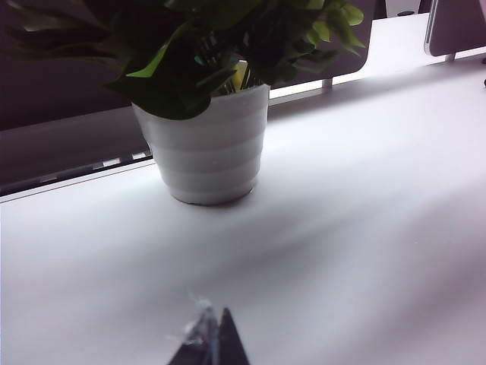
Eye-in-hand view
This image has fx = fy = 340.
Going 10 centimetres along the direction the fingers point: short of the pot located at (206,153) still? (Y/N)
Y.
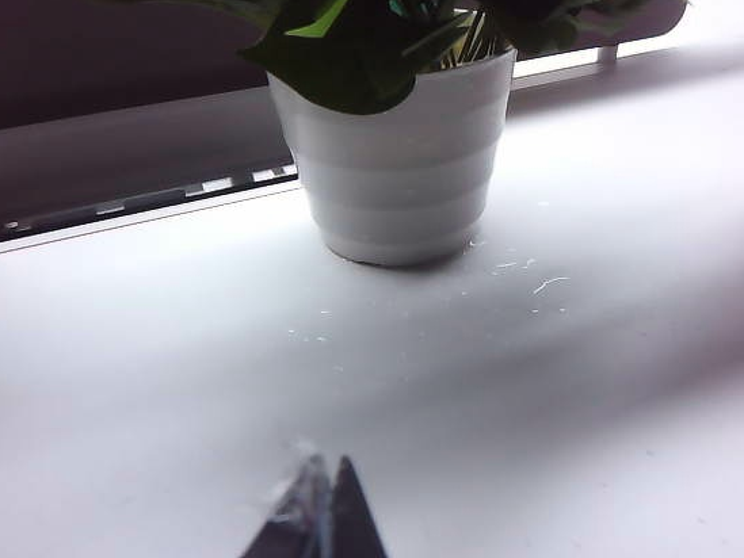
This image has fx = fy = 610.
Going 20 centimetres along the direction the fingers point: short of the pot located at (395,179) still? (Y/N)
Y.
